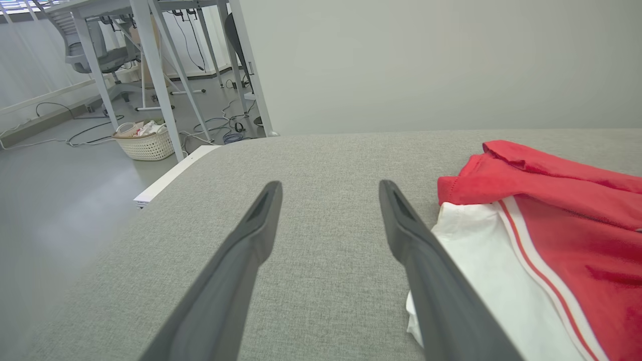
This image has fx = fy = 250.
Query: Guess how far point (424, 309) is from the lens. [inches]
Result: 2.4 inches
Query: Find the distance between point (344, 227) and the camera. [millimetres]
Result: 246 millimetres
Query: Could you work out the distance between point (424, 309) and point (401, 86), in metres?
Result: 0.600 metres
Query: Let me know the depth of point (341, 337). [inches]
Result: 6.7 inches
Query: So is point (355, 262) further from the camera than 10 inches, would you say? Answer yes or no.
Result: no
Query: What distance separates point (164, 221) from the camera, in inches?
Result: 12.0 inches
